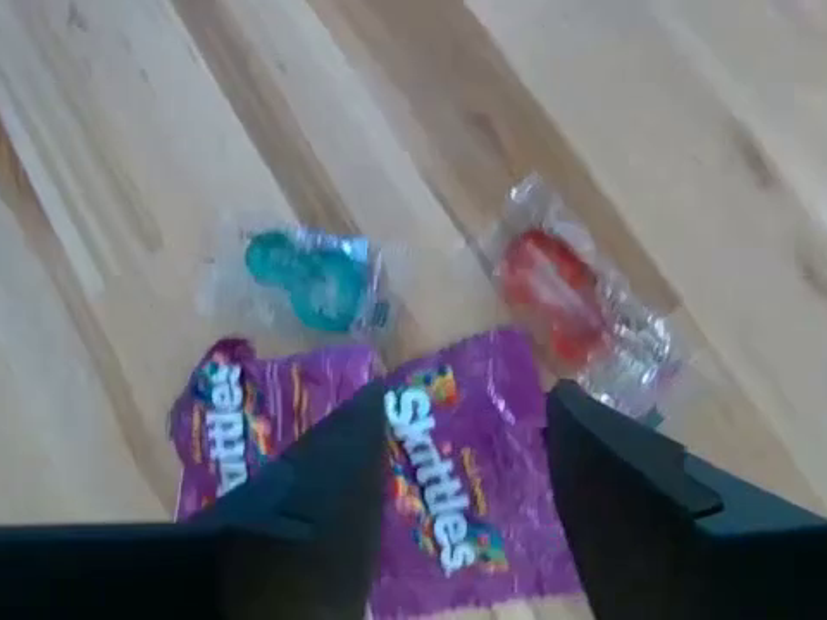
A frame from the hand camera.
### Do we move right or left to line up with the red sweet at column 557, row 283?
Right

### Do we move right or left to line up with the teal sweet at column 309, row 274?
Left

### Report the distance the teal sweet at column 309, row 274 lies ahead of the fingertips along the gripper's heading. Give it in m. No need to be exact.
Approx. 0.09 m

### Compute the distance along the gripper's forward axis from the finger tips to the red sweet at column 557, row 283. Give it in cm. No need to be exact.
Approx. 7 cm

